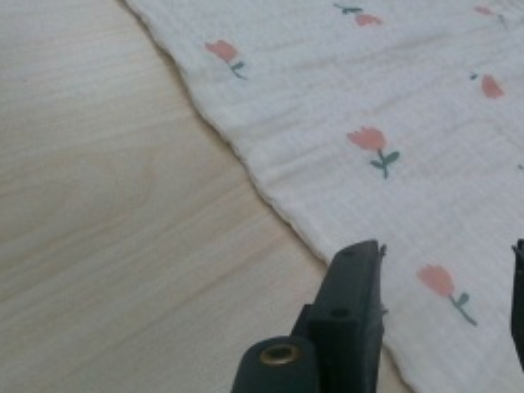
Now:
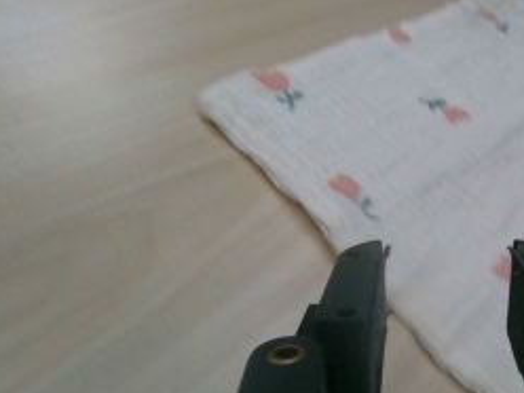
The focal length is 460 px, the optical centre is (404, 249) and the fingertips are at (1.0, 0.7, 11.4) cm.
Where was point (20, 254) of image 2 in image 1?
[22, 177]
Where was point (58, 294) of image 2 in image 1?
[56, 216]
